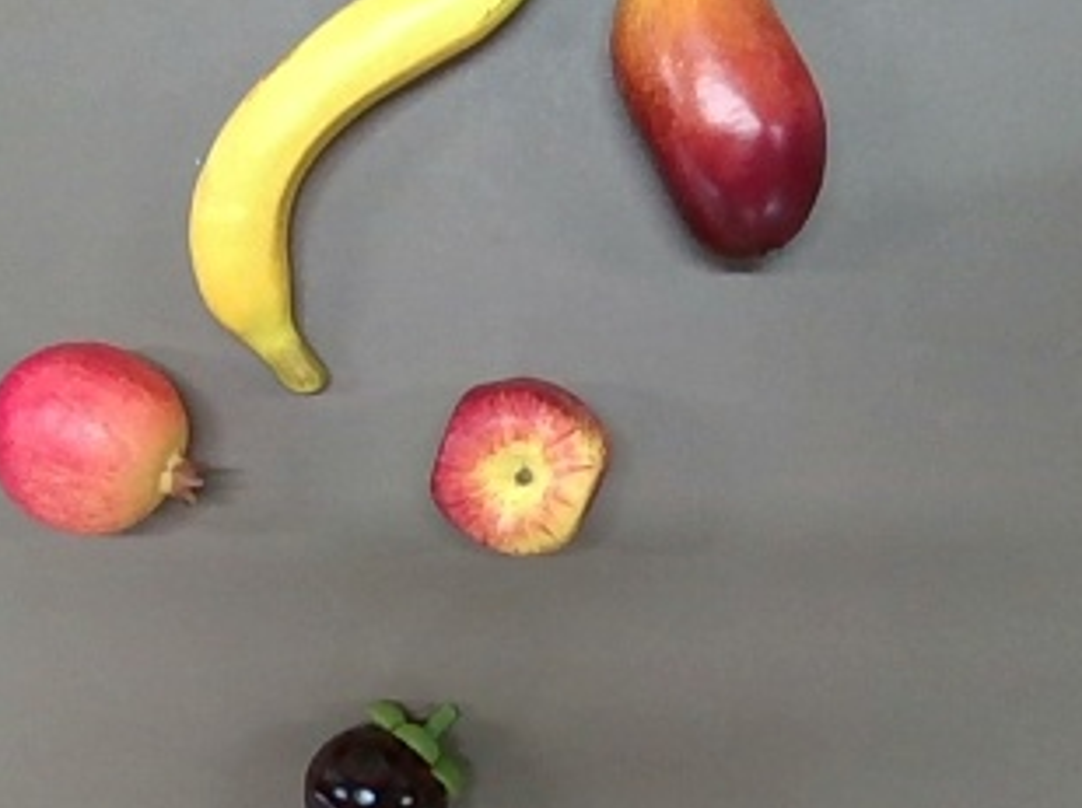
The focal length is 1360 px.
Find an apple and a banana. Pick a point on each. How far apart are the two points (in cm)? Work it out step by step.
Apple: pixel (519, 470), depth ≈ 51.1 cm
Banana: pixel (432, 12), depth ≈ 49.5 cm
Difference in the image plane ≈ 17.0 cm
Depth difference = 51.1 - 49.5 = 1.6 cm
Total distance = sqrt(difference in the image plane^2 + depth difference^2) = sqrt(17.0^2 + 1.6^2) = 17.1 cm
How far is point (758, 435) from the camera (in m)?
0.559
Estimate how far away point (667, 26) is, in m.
0.478
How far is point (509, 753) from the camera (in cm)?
60.5
